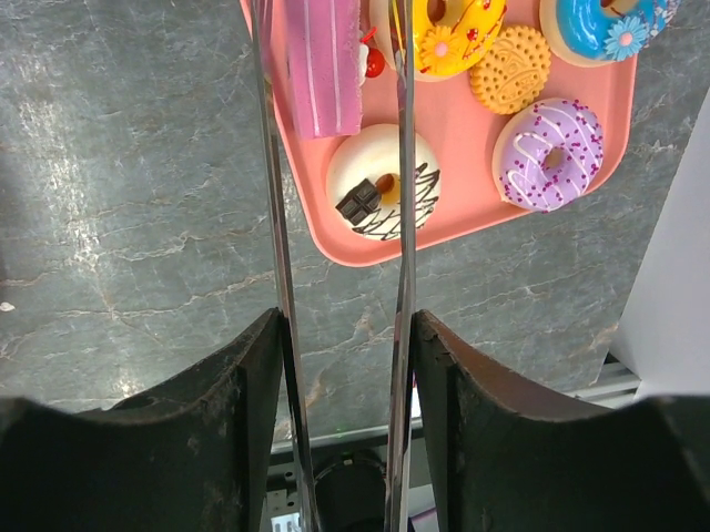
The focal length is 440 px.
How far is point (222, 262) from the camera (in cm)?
27.3
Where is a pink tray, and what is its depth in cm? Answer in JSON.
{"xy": [459, 128], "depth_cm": 26.8}
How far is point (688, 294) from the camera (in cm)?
37.2
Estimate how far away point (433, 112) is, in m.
0.259
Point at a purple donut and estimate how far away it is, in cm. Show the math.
Location: (548, 154)
Opposite edges: (548, 100), (548, 211)
Size in the image = 211 - 100 = 111 px
True size ≈ 6.6 cm
Depth = focal length × true size / size in the image = 440 × 6.6 / 111 = 26.2 cm
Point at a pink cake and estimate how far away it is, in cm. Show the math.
Location: (324, 27)
Opposite edges: (289, 69), (358, 68)
Size in the image = √((358 - 289)² + (69 - 68)²) = 69 px
True size ≈ 3.3 cm
Depth = focal length × true size / size in the image = 440 × 3.3 / 69 = 21.0 cm
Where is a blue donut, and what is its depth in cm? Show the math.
Location: (600, 33)
Opposite edges: (559, 30), (661, 30)
Size in the image = 661 - 559 = 102 px
True size ≈ 5.6 cm
Depth = focal length × true size / size in the image = 440 × 5.6 / 102 = 24.2 cm
